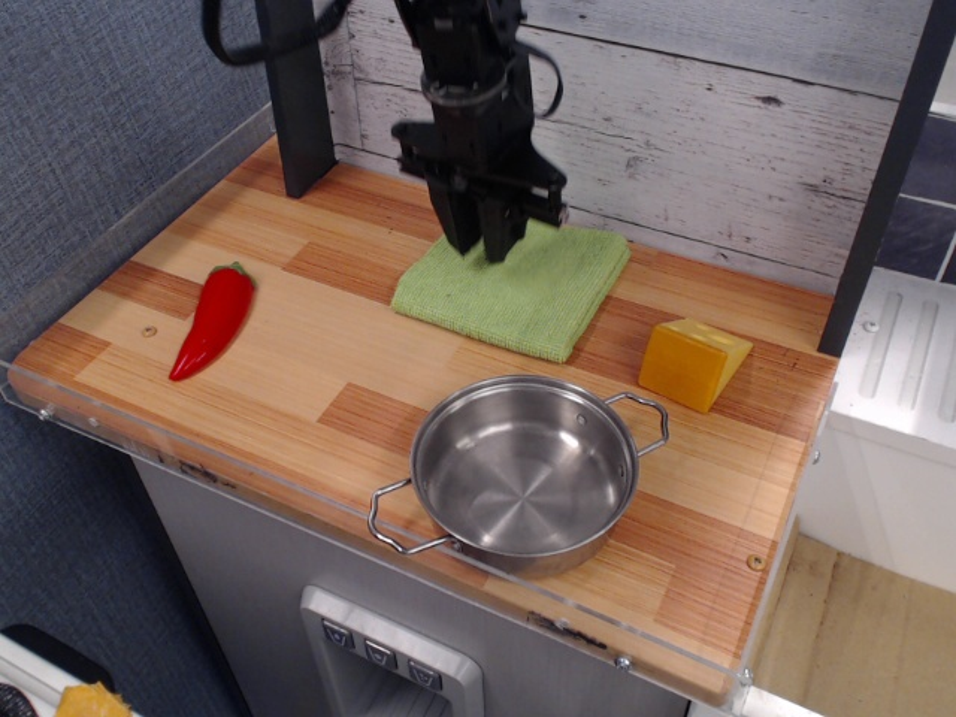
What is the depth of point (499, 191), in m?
0.458
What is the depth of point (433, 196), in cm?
48.2
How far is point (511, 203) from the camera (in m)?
0.462
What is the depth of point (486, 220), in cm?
46.9
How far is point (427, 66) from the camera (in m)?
0.415
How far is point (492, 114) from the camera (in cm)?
43.4
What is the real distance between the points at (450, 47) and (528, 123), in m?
0.074
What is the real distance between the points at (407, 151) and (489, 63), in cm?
8.8
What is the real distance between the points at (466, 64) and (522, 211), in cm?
8.3
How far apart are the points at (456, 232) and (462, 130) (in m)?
0.072
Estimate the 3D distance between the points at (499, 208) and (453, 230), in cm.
4.6
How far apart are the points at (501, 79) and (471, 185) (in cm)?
6.8
